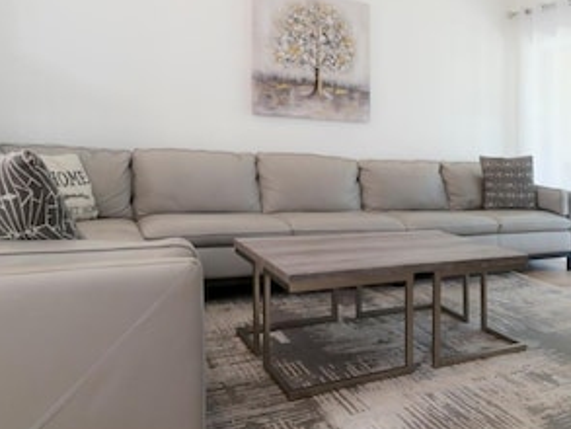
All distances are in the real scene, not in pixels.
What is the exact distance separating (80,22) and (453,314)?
272 cm

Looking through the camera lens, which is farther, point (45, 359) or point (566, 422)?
point (566, 422)

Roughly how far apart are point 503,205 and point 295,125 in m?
1.72

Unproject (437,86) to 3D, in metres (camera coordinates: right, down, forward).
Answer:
(1.27, -1.18, 4.07)

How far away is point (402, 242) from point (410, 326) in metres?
0.45

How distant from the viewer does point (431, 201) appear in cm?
368

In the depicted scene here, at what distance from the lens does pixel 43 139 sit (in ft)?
8.23

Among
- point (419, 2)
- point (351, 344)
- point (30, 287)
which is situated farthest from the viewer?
point (419, 2)

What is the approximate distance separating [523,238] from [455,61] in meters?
1.65

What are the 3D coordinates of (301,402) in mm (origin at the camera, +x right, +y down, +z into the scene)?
(16, 601, 1613)

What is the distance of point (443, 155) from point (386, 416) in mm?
3058

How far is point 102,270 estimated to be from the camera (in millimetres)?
749

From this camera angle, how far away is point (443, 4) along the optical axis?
3972 mm

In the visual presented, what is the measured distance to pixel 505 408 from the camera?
5.66 ft

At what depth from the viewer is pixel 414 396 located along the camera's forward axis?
173 centimetres

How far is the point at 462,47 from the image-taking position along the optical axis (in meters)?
4.14

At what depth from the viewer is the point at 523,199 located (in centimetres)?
382

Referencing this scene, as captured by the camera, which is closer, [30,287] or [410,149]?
[30,287]

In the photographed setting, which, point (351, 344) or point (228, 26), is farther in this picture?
point (228, 26)

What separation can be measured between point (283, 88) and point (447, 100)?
166 cm

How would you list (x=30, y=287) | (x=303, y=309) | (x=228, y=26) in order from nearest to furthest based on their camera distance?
(x=30, y=287) < (x=303, y=309) < (x=228, y=26)

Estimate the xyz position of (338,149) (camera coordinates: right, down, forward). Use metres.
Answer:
(0.37, -0.58, 3.68)

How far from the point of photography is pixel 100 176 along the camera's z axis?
2467 millimetres
